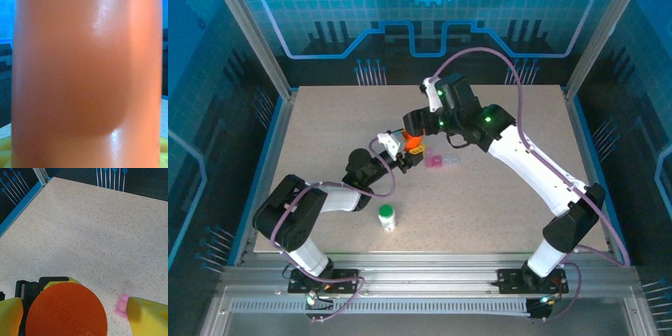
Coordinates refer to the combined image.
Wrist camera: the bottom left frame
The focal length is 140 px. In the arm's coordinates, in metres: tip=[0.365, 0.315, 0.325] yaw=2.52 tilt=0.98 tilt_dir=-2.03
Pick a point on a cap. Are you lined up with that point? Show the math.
Cap: at (64, 303)
Going straight down, the gripper lands at: (74, 304)
Error right in the image ~ -0.004 m
Error up in the image ~ 0.000 m
Image right, in the arm's axes = (cos(yaw), sin(yaw)) = (cos(2.52), sin(2.52)) = (-0.813, 0.582)
Image up, in the arm's axes = (-sin(yaw), cos(yaw)) = (-0.582, -0.813)
Move = error right * image right + error up * image up = -0.004 * (-0.813, 0.582) + 0.000 * (-0.582, -0.813) = (0.003, -0.002) m
Goal = tip + move = (0.365, 0.315) + (0.003, -0.002) = (0.368, 0.313) m
Length of the move = sqrt(0.003**2 + (-0.002)**2) = 0.004 m
Lined up (within 0.02 m)? 0.004 < 0.02, so yes
